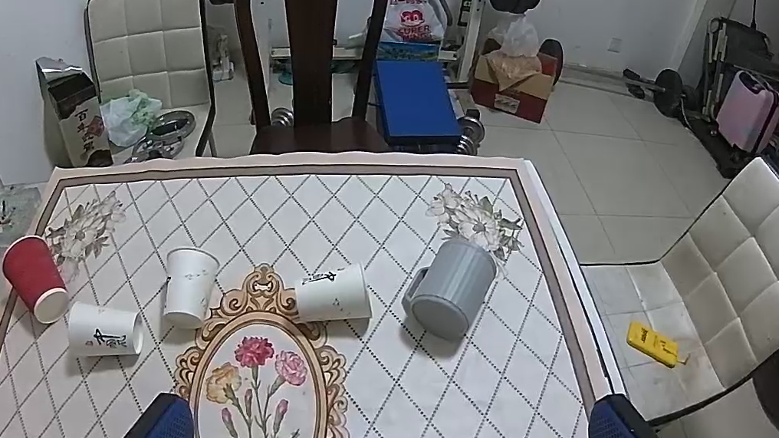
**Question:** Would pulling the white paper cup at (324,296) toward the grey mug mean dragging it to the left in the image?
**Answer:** no

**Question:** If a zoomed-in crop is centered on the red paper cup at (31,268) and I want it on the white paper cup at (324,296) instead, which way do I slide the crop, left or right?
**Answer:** right

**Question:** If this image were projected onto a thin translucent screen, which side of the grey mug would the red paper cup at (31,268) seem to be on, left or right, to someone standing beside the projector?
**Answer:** left

